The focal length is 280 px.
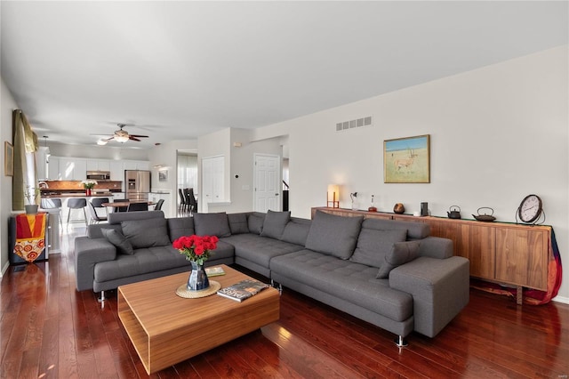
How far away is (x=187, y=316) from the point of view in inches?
77.6

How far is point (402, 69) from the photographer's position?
12.0 ft

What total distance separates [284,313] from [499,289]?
2618mm

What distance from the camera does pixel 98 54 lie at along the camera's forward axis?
317 centimetres

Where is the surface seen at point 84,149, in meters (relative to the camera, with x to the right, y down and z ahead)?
(-7.37, -1.49, 10.38)

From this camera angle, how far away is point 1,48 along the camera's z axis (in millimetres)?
3053

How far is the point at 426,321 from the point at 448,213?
2088 mm

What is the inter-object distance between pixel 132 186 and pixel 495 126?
11.3m

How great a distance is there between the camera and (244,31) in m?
2.73

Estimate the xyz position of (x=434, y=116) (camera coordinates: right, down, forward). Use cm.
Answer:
(216, -106, 407)

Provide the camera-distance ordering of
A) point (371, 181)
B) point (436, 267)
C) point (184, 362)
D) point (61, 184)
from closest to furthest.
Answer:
point (184, 362), point (436, 267), point (371, 181), point (61, 184)

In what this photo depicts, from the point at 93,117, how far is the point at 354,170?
570 cm

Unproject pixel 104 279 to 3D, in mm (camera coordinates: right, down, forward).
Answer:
(-1909, 957, 2994)

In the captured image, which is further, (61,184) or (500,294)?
(61,184)

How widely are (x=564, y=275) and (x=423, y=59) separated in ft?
9.34

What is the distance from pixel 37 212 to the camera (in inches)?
191

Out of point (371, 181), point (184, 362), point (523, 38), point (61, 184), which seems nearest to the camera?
point (184, 362)

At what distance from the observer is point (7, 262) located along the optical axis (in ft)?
14.2

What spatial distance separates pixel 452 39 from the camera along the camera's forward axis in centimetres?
290

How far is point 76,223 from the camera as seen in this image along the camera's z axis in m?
8.50

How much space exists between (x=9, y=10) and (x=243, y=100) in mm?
3009

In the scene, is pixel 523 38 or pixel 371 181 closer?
pixel 523 38
